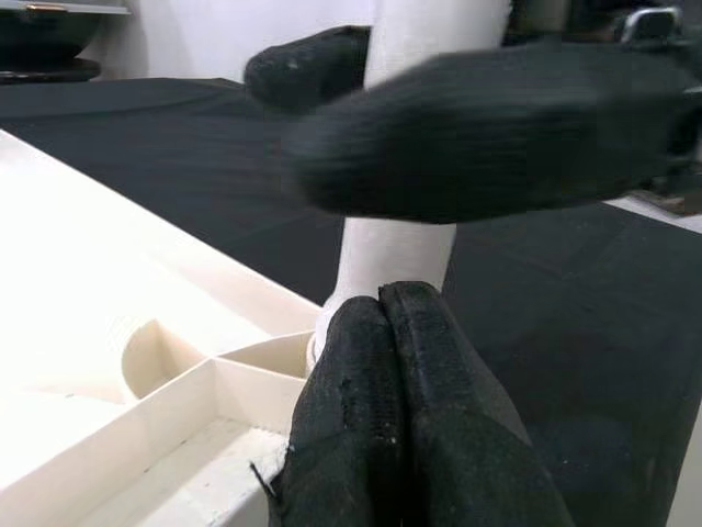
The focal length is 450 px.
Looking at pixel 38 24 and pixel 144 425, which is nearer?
pixel 144 425

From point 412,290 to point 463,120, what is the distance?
0.107ft

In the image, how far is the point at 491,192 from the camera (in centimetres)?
7.2

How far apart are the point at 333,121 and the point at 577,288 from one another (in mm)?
296

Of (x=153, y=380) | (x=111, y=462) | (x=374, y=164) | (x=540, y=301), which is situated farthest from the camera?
(x=540, y=301)

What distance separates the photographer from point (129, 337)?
17.1 centimetres

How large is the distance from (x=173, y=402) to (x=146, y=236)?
0.13m

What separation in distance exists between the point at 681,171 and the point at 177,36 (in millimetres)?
950

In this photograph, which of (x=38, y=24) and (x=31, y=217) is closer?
(x=31, y=217)

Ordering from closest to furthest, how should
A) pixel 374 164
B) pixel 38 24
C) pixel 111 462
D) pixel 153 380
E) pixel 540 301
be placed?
pixel 374 164, pixel 111 462, pixel 153 380, pixel 540 301, pixel 38 24

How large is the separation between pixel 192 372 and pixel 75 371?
59 mm

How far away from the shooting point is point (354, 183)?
0.07m

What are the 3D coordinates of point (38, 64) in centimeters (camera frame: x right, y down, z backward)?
(-59.9, -38.7, -84.4)

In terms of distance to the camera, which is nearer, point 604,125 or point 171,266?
point 604,125

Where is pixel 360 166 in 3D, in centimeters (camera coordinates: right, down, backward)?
(0.1, -1.5, -6.9)

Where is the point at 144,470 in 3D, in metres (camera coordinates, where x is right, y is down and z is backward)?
(-0.064, 0.063, -0.136)

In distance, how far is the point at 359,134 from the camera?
0.224ft

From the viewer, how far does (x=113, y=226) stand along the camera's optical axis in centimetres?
25.3

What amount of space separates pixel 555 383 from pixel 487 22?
18.1 cm

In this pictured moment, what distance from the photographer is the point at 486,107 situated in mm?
67

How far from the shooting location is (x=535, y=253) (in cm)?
35.8

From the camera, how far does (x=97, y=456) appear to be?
0.415 ft

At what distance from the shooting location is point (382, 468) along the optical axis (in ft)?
0.19
